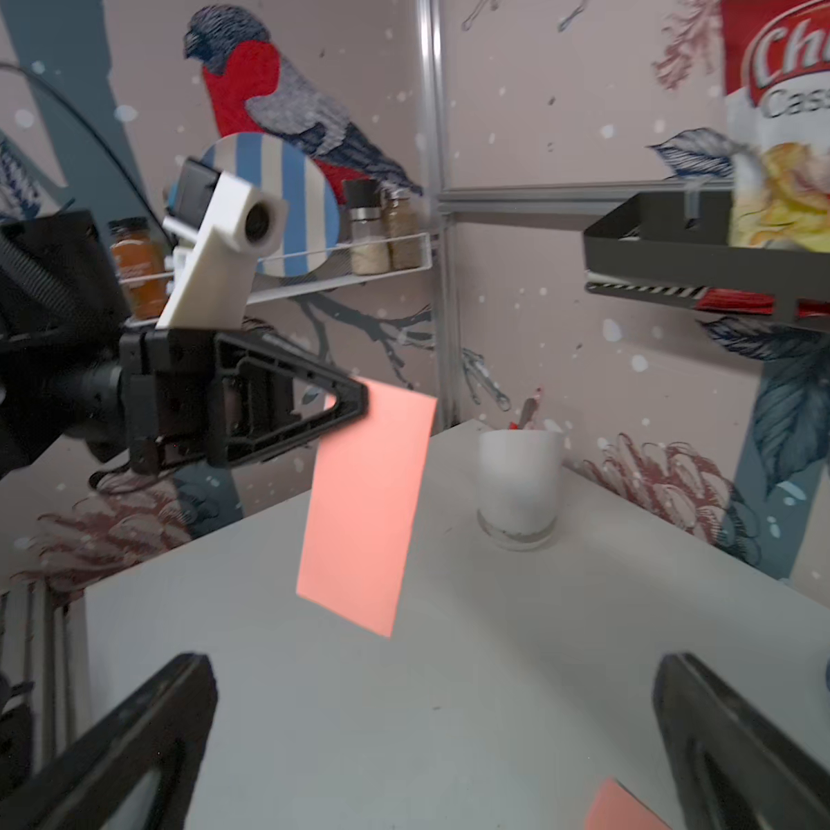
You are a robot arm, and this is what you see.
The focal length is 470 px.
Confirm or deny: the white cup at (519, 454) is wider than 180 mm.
nope

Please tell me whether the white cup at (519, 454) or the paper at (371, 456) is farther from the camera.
The white cup is deeper.

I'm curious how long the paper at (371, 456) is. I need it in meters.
It's about 0.114 m long.

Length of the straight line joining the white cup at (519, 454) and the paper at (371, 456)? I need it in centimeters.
37.5 cm

